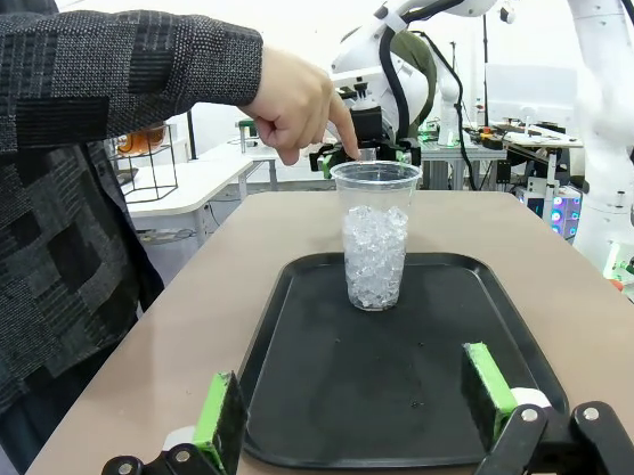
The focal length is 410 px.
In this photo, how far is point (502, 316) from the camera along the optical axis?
1.329 ft

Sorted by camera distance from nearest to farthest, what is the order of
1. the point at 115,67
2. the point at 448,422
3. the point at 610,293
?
the point at 115,67
the point at 448,422
the point at 610,293

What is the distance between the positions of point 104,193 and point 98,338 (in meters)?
0.198

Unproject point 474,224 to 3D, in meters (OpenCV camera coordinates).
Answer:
(0.270, -0.022, 0.674)

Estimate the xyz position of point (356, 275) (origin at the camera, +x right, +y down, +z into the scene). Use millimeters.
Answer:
(40, 39, 424)

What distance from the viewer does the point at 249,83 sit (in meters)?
0.298

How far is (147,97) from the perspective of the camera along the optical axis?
0.877 ft

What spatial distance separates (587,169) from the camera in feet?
2.283

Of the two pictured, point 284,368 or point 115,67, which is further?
point 284,368

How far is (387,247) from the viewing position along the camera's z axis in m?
0.401

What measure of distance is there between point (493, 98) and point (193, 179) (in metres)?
2.078

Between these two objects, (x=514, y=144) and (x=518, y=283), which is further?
(x=514, y=144)

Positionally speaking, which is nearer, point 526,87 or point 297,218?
point 297,218

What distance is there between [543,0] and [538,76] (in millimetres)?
1432

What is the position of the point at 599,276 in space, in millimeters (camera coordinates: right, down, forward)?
(386, 53, 473)

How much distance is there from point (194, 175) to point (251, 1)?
2.859m

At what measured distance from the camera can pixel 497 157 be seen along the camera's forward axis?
2.167 meters

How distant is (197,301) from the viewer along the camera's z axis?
0.481 m

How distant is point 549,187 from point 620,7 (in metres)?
2.083

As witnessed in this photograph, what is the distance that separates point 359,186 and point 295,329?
0.525ft

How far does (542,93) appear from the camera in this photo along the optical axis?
2.081 metres

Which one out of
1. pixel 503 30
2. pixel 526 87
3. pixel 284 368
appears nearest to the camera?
pixel 284 368

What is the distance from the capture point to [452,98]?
2.188 meters
